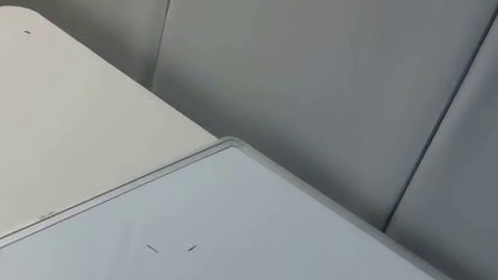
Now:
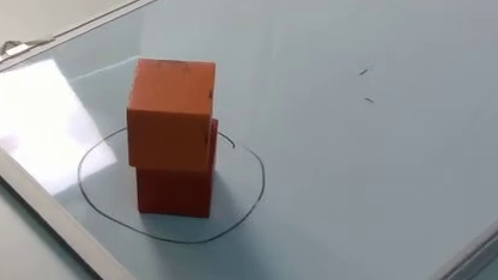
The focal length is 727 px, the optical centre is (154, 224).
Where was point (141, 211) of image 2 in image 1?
out of view
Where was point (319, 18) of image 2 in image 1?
out of view
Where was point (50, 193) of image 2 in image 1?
out of view
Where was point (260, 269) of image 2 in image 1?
out of view
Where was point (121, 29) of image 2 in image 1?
out of view
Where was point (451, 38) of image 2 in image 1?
out of view
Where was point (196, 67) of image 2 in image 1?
out of view
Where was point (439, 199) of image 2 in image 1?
out of view
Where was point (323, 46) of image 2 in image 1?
out of view
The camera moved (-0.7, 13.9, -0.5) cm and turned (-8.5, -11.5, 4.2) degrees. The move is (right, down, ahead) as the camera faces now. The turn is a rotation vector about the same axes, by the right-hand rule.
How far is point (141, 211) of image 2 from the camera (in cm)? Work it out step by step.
Match in image 1: out of view, so can't triangulate
Estimated depth ≈ 51.1 cm
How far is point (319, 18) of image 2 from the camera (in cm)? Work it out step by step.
Match in image 1: out of view, so can't triangulate
Estimated depth ≈ 67.6 cm
